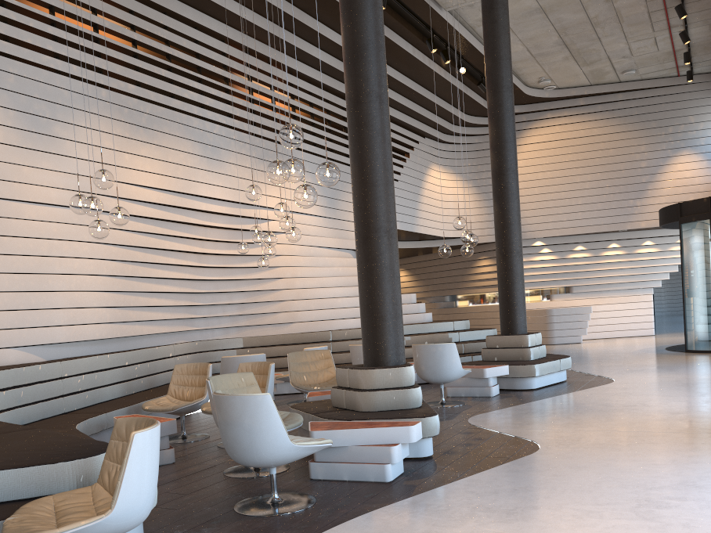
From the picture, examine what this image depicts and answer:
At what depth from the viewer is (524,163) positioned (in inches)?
698

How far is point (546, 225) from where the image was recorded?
57.5 ft

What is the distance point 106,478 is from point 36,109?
16.8ft

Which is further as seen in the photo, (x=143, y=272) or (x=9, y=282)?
(x=143, y=272)

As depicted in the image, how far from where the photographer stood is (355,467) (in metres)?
4.78

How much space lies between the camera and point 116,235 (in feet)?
26.3

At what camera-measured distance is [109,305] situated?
7.83 meters

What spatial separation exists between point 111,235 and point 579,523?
6.16 metres

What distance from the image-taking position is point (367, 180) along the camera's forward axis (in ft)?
19.7

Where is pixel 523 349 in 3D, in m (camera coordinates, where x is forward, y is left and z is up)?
(9.51, -2.32, -1.15)

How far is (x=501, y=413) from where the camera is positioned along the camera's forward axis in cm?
730

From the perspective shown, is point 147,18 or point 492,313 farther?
point 492,313

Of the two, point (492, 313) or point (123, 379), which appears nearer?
point (123, 379)

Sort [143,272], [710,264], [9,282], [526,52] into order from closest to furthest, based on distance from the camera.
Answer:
[9,282]
[143,272]
[710,264]
[526,52]

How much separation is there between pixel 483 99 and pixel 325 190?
20.2 feet

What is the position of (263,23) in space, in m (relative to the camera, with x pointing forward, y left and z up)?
(10.48, 1.35, 3.52)

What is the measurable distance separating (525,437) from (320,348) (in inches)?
148

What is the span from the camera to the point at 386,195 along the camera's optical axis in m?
6.04

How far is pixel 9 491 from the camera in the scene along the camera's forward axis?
328 cm

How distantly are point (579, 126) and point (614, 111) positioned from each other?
830 millimetres

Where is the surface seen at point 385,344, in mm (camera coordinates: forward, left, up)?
(5925, -260, -676)

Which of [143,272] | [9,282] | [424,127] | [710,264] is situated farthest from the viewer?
[424,127]

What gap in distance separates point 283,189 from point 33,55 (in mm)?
4584
